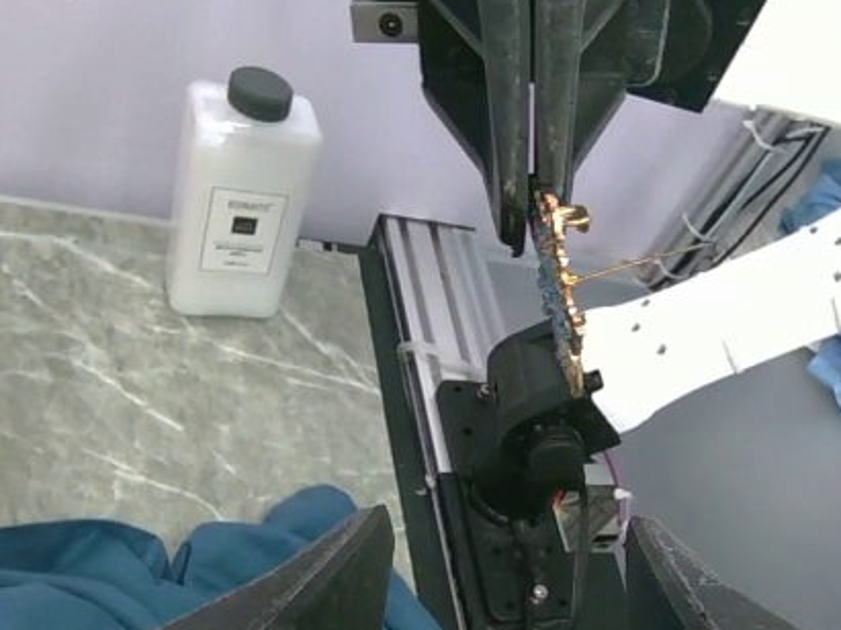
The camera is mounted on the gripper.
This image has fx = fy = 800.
Does the gripper overshoot the blue cloth at [11, 604] with its fingertips when it advances 1 inch in its pointing direction? True or false?
false
Which direction in the image, down or up, should the white bottle be moved toward the blue cloth at [11, 604]?
down
Could you check whether the white bottle is right or left of the gripper in this image?
left
Along the horizontal axis, does the gripper sit right of the blue cloth at [11, 604]? True or false?
true
Moving 30 inches along the pointing direction, do the gripper's fingertips overshoot the white bottle? True or false?
true
